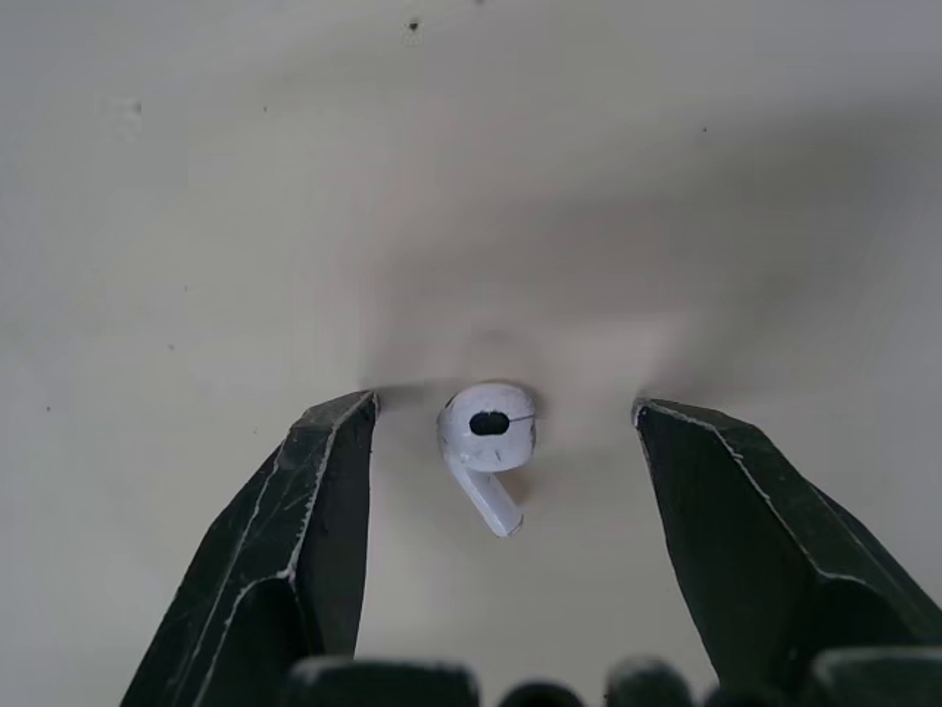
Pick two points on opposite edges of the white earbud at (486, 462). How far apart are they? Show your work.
True size ≈ 2.7 cm
Endpoints: (486, 383), (486, 520)
Size in the image = 520 - 383 = 137 px
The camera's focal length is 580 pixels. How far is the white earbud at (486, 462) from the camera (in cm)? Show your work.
Distance from the camera = focal length · true size / size in the image = 580 · 2.7 / 137 = 11.4 cm
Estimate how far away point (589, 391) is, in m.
0.108
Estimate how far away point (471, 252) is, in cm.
9.9
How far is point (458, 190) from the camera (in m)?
0.096
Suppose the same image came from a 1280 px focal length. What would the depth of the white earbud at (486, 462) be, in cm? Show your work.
Distance from the camera = focal length · true size / size in the image = 1280 · 2.7 / 137 = 25.2 cm
